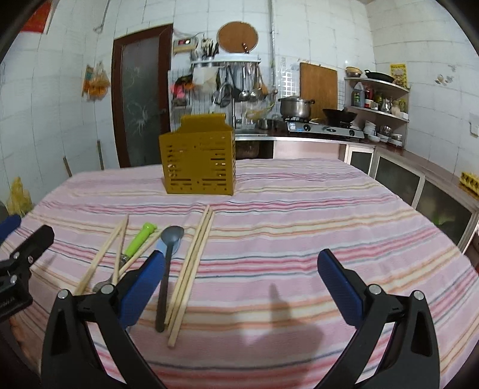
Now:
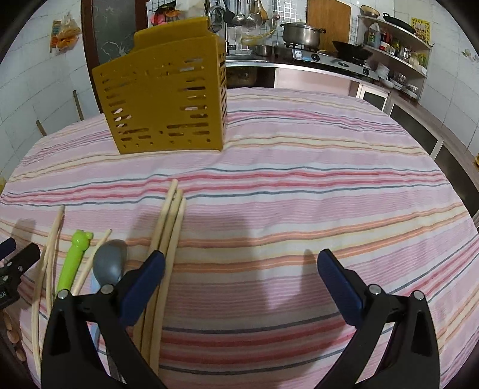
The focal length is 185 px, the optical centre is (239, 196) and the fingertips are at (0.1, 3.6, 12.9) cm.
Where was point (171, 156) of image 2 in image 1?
[204, 196]
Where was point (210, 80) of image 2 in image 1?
[227, 155]
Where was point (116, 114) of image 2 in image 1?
[169, 167]
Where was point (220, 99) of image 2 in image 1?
[232, 166]
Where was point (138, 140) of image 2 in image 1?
[182, 185]
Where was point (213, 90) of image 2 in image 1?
[229, 161]
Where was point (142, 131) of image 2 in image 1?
[185, 180]
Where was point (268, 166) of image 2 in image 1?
[257, 201]
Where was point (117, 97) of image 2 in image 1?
[173, 157]
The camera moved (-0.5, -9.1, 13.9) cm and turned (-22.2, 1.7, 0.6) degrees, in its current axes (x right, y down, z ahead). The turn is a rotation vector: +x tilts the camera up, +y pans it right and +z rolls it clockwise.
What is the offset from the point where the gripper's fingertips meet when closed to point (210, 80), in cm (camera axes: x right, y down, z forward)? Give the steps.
Match in image 1: (227, 155)
Lens distortion: too large to triangulate
Depth by eye ≈ 15.1 cm
Right of the camera ≈ -2.8 cm
Down from the camera ≈ -11.1 cm
Offset = (right, down, depth) − fingertips = (-2.8, -11.1, 15.1) − (0.1, 3.6, 12.9) = (-2.9, -14.7, 2.2) cm
Between the fingers? no
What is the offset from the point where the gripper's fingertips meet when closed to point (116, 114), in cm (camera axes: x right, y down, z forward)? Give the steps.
Match in image 1: (169, 167)
Lens distortion: too large to triangulate
Depth by eye ≈ 17.0 cm
Right of the camera ≈ -15.0 cm
Down from the camera ≈ -10.0 cm
Offset = (right, down, depth) − fingertips = (-15.0, -10.0, 17.0) − (0.1, 3.6, 12.9) = (-15.1, -13.6, 4.1) cm
Between the fingers? no
